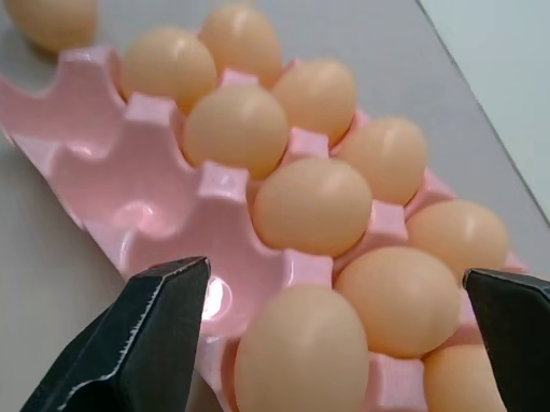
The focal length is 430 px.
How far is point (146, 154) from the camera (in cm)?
16.4
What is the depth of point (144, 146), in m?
0.163
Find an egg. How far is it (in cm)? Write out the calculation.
Pixel: (301, 364)
Edges: (237, 352), (368, 373)
Apparent span = √((368 - 237)² + (373 - 352)²) = 133 px
Physical span ≈ 3.7 cm
Distance = focal length × physical span / apparent span = 430 × 3.7 / 133 = 12.0 cm
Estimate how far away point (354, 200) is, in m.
0.150
